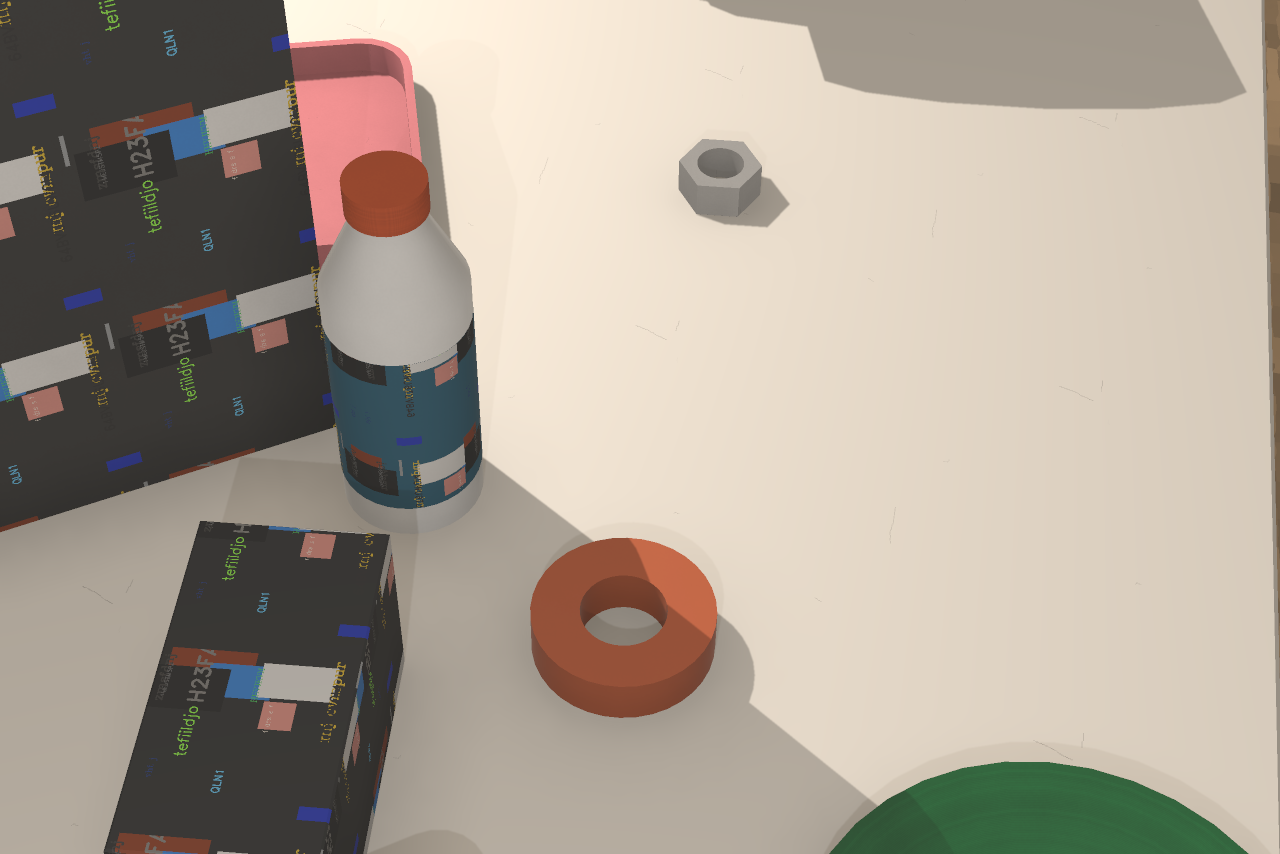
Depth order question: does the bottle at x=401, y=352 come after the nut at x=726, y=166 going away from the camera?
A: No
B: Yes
A
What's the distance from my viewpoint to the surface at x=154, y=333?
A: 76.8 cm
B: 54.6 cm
A
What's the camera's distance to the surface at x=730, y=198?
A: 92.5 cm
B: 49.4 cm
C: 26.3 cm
A
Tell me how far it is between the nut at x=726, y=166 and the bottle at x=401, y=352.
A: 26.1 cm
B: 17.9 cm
A
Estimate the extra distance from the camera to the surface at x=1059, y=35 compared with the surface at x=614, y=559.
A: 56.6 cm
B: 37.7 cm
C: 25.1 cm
C
